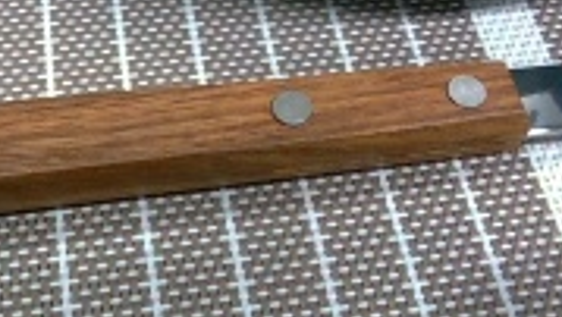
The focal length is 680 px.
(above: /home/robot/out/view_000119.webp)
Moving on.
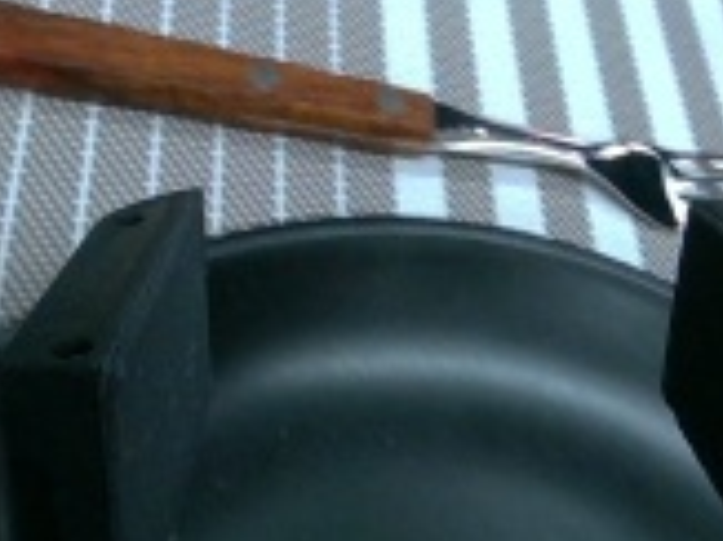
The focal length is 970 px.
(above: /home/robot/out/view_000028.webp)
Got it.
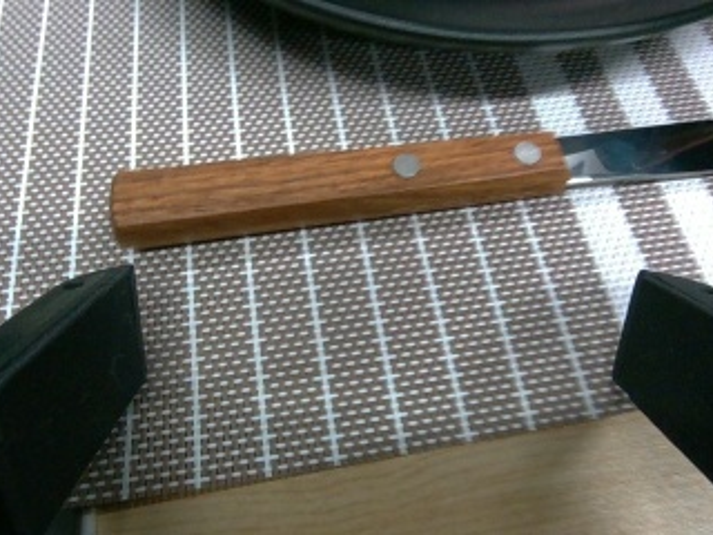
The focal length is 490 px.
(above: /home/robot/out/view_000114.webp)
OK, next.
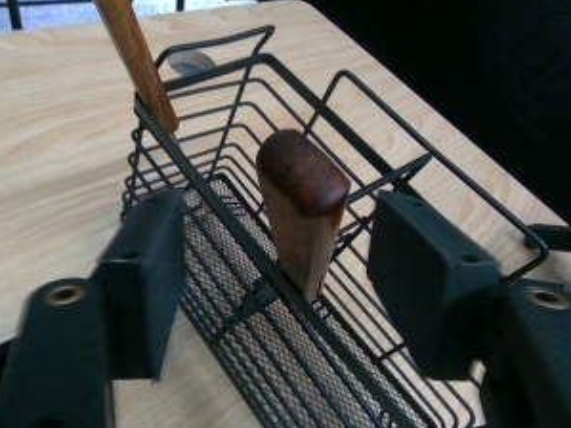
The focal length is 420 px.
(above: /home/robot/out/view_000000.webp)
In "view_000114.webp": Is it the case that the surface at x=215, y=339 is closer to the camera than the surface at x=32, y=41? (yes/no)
yes
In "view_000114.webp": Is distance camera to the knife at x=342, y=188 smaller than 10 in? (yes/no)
yes
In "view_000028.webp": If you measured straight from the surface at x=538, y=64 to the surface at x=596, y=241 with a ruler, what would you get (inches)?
2.0
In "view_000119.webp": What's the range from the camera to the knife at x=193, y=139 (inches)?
3.9
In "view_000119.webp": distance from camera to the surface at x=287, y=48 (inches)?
4.8
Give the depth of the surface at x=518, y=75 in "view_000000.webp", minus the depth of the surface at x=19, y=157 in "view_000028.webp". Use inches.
37.1
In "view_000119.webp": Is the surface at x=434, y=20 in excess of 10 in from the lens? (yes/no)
no
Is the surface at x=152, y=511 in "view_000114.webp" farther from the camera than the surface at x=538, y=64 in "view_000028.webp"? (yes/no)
no
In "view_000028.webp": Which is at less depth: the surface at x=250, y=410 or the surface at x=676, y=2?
surface at x=250, y=410
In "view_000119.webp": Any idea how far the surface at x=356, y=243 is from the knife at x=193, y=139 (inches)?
1.2
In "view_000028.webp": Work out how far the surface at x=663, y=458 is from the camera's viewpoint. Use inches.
6.9
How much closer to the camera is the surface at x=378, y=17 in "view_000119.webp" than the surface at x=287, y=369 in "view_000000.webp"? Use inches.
4.8
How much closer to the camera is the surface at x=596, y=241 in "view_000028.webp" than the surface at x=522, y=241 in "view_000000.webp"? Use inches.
8.1
